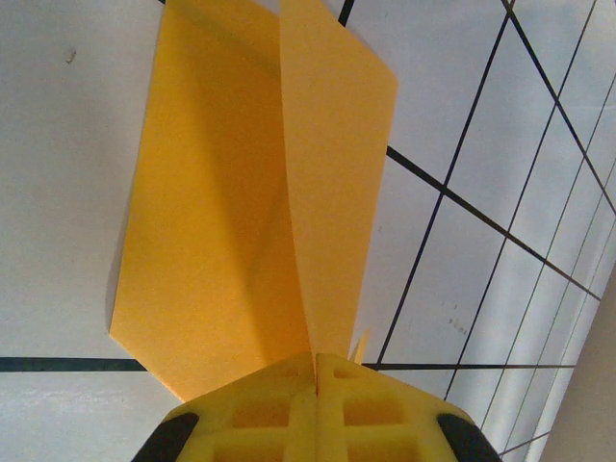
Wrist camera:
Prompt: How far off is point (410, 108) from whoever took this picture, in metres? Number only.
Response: 0.166

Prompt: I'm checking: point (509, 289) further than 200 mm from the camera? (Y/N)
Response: Y

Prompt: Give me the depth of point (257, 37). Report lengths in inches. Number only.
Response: 4.4

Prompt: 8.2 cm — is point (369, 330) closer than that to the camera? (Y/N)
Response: N

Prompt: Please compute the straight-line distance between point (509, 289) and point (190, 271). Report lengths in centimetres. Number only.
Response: 26.7

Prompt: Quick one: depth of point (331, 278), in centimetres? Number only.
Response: 15.9

